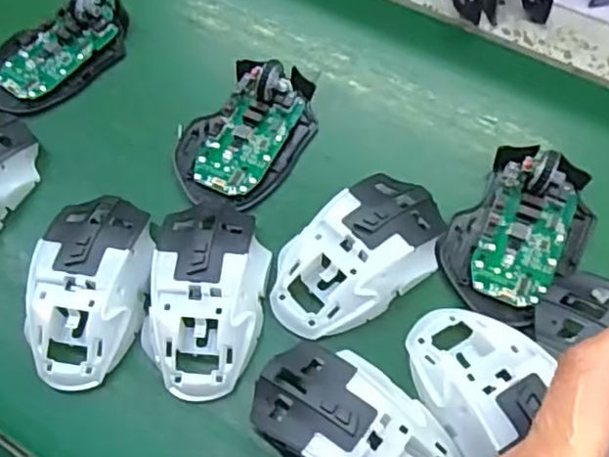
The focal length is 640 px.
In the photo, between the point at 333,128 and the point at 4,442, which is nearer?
the point at 4,442

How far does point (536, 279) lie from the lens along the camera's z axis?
1.242 feet

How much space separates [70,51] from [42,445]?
0.904ft

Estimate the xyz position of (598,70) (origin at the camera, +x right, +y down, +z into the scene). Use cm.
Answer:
(20.3, -10.8, 46.3)

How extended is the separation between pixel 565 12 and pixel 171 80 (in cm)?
29.1

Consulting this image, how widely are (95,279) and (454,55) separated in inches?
11.81

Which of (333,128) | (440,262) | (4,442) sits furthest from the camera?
(333,128)

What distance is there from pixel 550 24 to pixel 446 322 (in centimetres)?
25.3

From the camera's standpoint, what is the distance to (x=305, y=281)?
1.205 feet

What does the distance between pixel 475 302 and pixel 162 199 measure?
0.201 m

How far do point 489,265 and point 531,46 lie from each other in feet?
0.612

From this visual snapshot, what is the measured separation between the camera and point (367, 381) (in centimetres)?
32.4

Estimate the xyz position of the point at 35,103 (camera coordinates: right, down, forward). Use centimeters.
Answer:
(-18.9, -8.8, 44.0)

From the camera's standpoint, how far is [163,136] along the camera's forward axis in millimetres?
430

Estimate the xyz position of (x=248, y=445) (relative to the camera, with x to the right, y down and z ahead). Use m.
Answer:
(-0.030, 0.118, 0.339)

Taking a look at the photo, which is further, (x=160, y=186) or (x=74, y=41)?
(x=74, y=41)

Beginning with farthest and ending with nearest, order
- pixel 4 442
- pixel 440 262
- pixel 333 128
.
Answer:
1. pixel 333 128
2. pixel 440 262
3. pixel 4 442

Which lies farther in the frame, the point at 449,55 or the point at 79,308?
the point at 449,55

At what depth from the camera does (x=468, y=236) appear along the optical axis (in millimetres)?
396

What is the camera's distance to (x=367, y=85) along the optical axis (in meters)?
0.457

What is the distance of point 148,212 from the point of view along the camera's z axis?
393mm

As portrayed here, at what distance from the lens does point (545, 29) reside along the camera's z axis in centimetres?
48.0

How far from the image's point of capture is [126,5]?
0.486 metres
